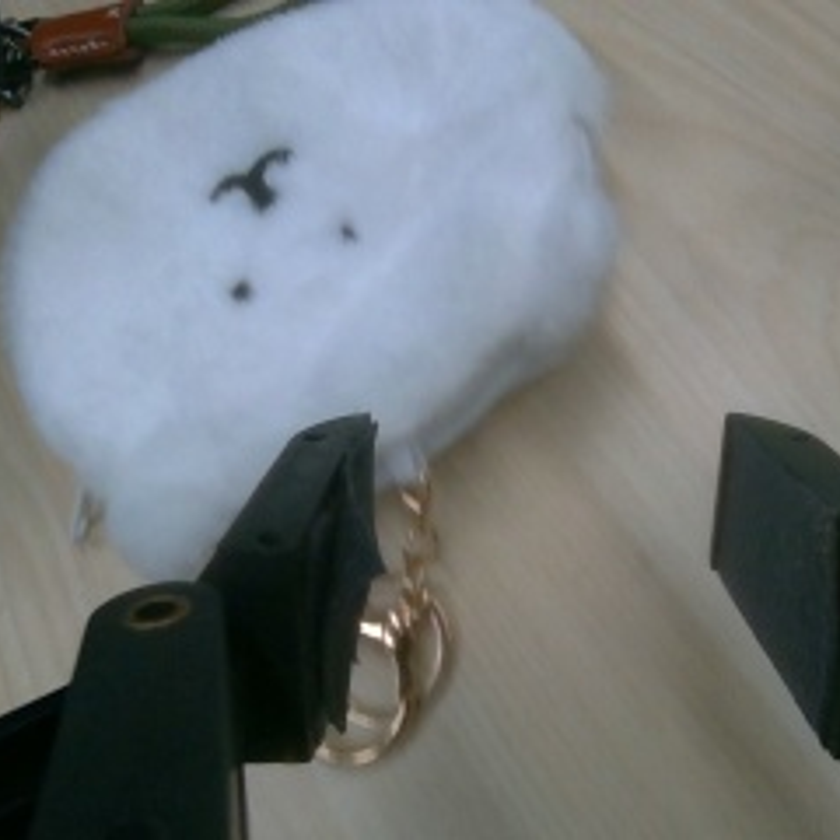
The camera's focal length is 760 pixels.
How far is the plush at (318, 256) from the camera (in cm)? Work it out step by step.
Actual size ≈ 13.5 cm
Opposite edges: (23, 391), (600, 129)
Size in the image = sqrt((600 - 23)^2 + (391 - 129)^2) = 634 px
Distance = focal length * actual size / size in the image = 760 * 13.5 / 634 = 16.2 cm
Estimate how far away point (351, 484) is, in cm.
9.0
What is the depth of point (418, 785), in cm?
14.9
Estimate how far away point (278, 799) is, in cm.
15.5
